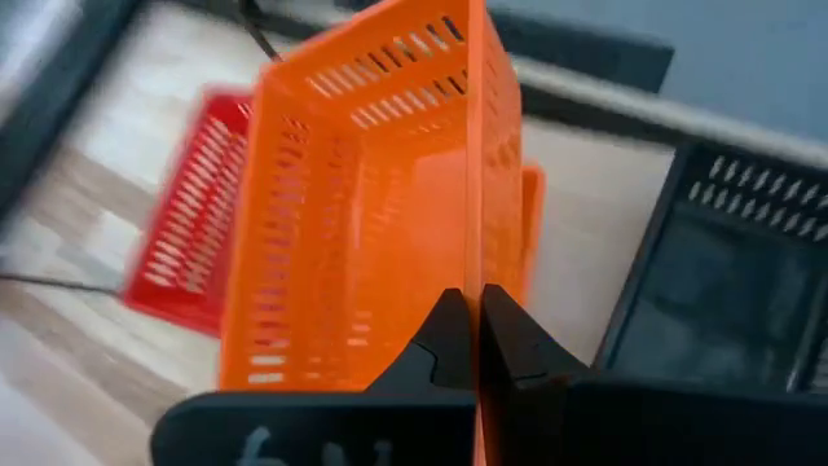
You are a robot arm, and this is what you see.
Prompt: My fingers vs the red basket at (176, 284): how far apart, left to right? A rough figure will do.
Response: 7 inches to the left, more or less.

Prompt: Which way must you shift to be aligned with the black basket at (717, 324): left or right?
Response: Right for the black basket at (717, 324).

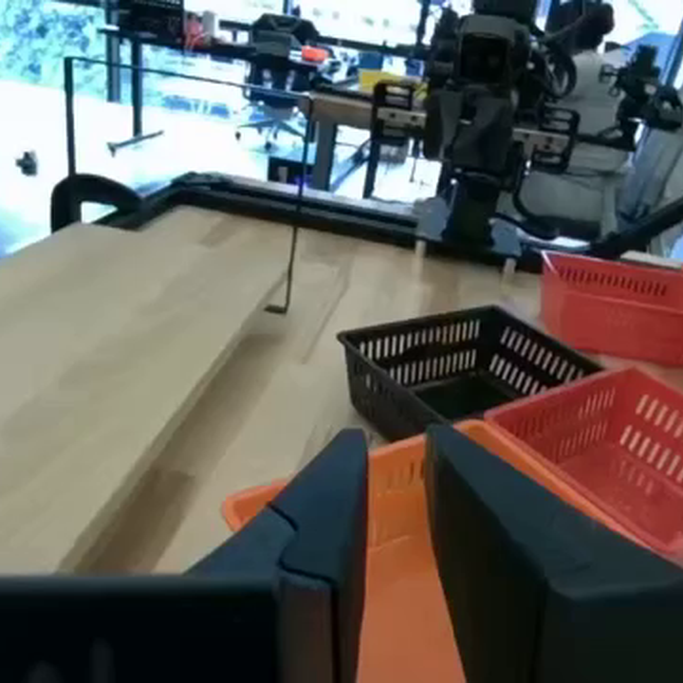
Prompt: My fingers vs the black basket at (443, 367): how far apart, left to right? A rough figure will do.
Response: 3 inches to the right, more or less.

